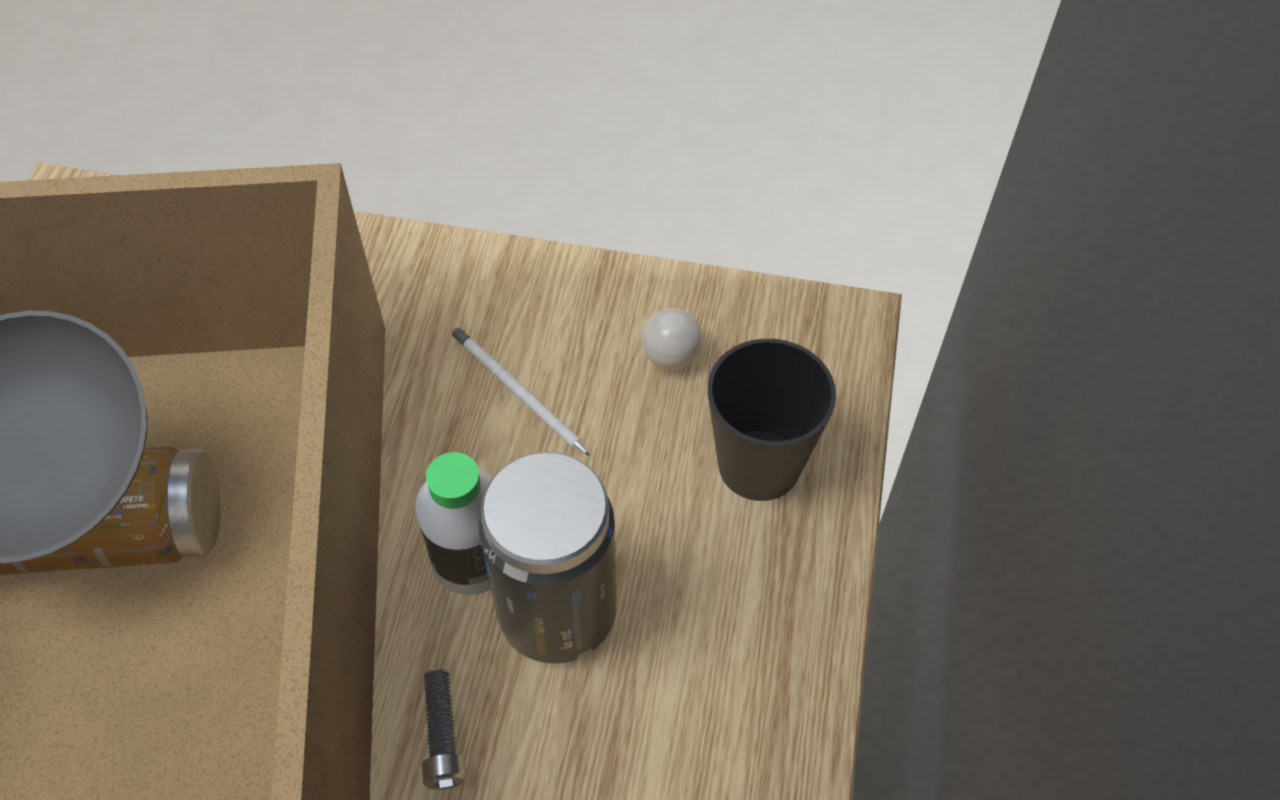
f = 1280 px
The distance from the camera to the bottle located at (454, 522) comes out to 74.1 cm.
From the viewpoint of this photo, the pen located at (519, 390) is 88.5 cm away.
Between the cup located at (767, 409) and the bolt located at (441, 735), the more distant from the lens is the cup.
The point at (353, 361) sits 78.0 cm from the camera.
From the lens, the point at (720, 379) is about 80.8 cm away.
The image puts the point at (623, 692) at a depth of 77.5 cm.
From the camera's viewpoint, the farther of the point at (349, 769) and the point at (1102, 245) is the point at (349, 769).
